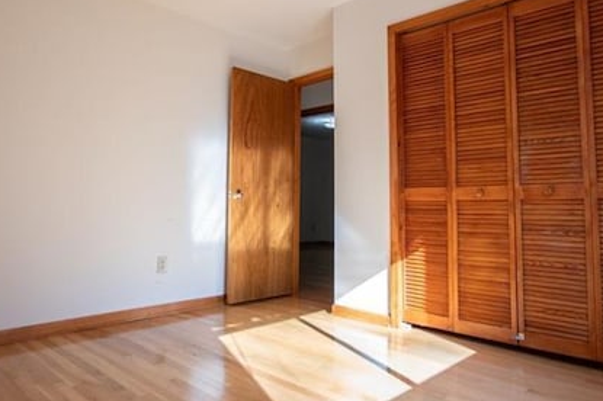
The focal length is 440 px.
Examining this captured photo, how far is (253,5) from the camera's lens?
10.8ft

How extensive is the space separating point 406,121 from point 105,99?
212 cm

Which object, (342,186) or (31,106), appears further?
(342,186)

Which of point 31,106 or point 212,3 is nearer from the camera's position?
point 31,106

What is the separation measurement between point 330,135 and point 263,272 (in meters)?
5.43

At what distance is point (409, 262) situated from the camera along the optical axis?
3011 millimetres

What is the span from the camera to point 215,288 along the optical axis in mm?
3703

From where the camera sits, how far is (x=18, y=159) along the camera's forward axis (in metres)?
2.59

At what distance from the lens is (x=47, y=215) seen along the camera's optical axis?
8.91ft

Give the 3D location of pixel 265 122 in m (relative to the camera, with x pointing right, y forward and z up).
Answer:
(-0.34, 3.96, 0.72)

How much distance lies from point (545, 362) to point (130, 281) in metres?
2.64

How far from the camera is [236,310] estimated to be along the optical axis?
353cm

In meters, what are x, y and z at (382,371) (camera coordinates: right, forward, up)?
(0.40, 2.23, -0.84)

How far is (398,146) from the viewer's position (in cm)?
303

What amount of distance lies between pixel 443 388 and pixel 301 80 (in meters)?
3.02

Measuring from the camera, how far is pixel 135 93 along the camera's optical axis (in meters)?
3.16

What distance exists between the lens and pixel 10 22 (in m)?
2.55

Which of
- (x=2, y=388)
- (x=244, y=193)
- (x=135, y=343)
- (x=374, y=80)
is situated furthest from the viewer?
(x=244, y=193)

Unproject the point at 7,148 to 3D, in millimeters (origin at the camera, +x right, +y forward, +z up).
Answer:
(-1779, 2547, 314)

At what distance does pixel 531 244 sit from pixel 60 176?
2896mm

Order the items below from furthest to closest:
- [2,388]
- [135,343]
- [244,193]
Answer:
[244,193] > [135,343] > [2,388]

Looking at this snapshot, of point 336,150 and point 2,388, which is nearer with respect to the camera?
point 2,388

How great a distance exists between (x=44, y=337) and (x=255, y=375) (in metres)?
1.47
